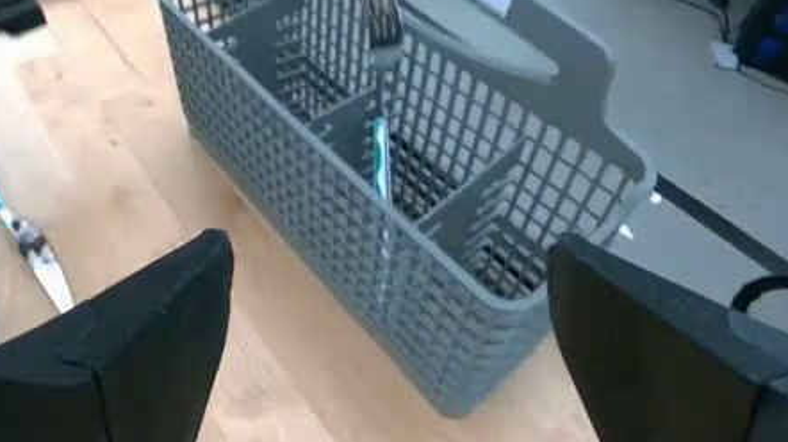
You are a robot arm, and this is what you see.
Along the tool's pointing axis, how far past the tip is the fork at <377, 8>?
9.6 in
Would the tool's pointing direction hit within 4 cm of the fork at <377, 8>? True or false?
true
